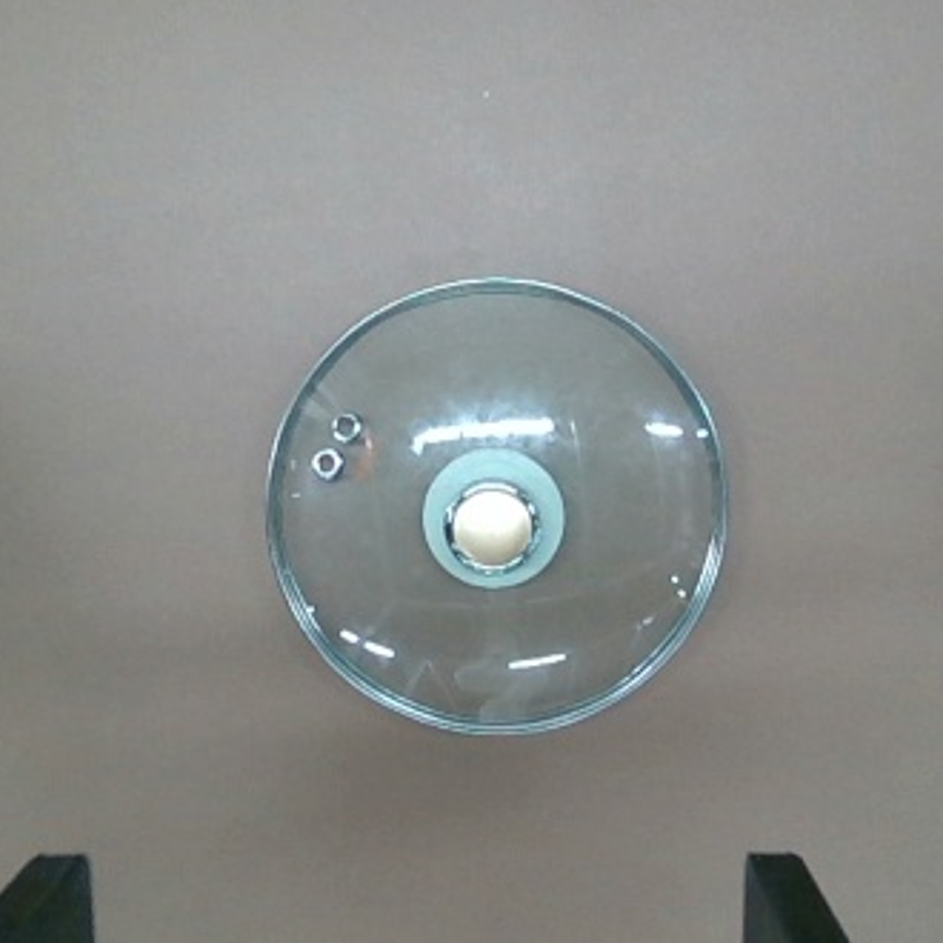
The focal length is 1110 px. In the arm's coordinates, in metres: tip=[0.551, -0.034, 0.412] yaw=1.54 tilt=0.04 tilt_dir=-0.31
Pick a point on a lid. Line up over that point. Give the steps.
Lid: pixel (498, 470)
Spot straight below the gripper: (479, 492)
Gap right in the picture ≈ 0.010 m
Gap up in the picture ≈ 0.008 m
Picture right, in the arm's axes = (cos(yaw), sin(yaw)) = (cos(1.54), sin(1.54)) = (0.031, 1.000)
Picture up, in the arm's axes = (-sin(yaw), cos(yaw)) = (-1.000, 0.031)
Move = gap right × picture right + gap up × picture up = 0.010 × (0.031, 1.000) + 0.008 × (-1.000, 0.031) = (-0.008, 0.010) m
Target = tip + move = (0.551, -0.034) + (-0.008, 0.010) = (0.543, -0.024) m
Distance to move = √((-0.008)² + 0.010²) = 0.013 m
Lined up before the move (within 0.02 m)? 0.013 < 0.02, so yes
